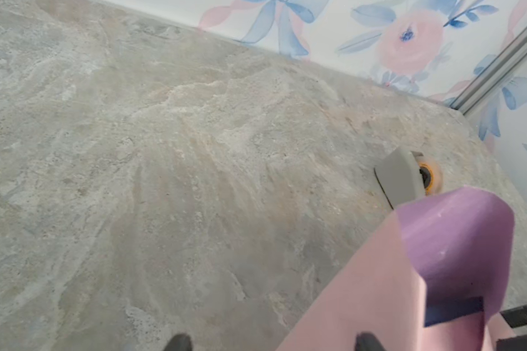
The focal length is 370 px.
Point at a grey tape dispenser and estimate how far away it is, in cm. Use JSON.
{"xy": [405, 180], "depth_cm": 44.6}
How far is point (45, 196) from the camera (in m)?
0.264
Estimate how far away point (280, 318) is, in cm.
28.9
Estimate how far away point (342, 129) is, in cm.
51.0
